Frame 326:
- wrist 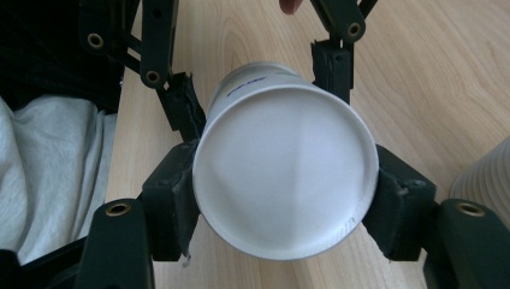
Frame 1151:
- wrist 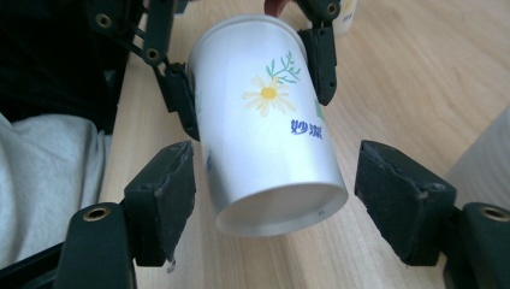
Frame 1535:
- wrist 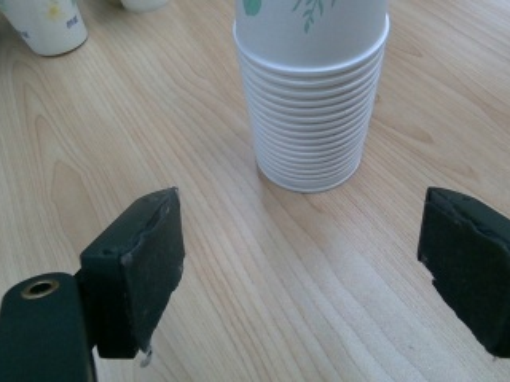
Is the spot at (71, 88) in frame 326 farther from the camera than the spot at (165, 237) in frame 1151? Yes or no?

Yes.

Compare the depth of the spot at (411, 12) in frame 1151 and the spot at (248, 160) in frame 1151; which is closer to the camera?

The spot at (248, 160) in frame 1151.

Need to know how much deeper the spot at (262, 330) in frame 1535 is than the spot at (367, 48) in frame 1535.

About 3.8 cm.

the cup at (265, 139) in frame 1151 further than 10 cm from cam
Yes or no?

No.

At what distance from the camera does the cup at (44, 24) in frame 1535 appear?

About 30.7 cm.

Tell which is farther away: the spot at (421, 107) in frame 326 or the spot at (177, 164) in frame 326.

The spot at (421, 107) in frame 326.

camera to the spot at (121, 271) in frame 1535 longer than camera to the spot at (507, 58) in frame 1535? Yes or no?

No.

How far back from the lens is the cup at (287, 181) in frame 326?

About 7.4 cm.

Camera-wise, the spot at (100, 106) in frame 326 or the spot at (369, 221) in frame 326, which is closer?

The spot at (369, 221) in frame 326.

